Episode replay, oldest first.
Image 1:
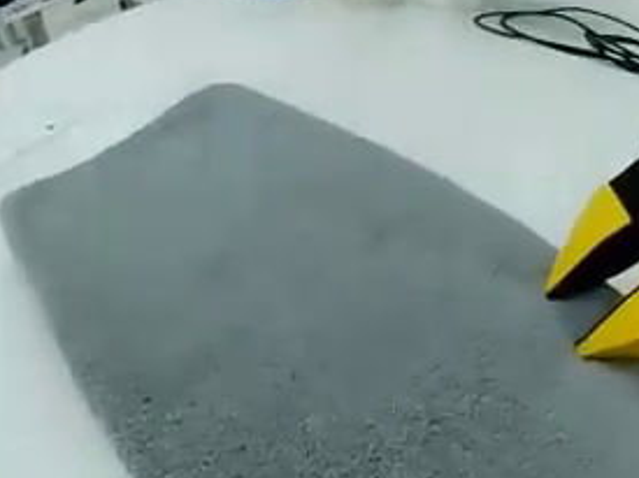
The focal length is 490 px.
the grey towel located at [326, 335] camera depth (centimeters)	17.1
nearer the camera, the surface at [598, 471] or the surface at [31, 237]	surface at [598, 471]
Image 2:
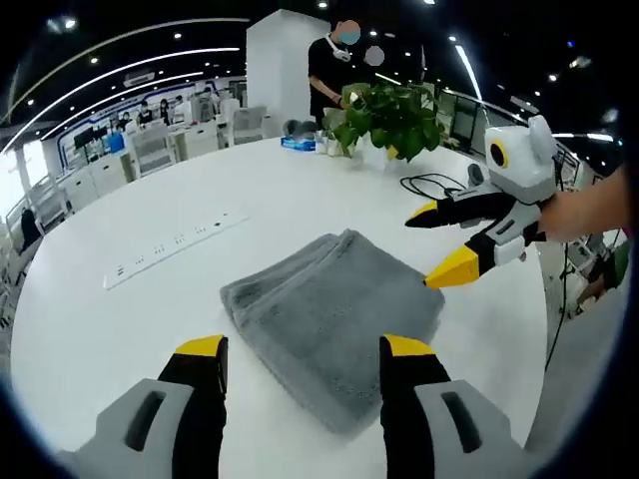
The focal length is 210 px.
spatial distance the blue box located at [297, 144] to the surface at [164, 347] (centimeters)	78.9
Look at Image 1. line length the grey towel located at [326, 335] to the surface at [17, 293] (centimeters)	17.6
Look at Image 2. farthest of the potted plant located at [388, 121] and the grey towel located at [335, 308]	potted plant
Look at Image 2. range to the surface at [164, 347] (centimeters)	17.0
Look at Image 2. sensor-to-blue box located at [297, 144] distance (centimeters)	76.8
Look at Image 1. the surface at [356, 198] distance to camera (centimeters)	23.5
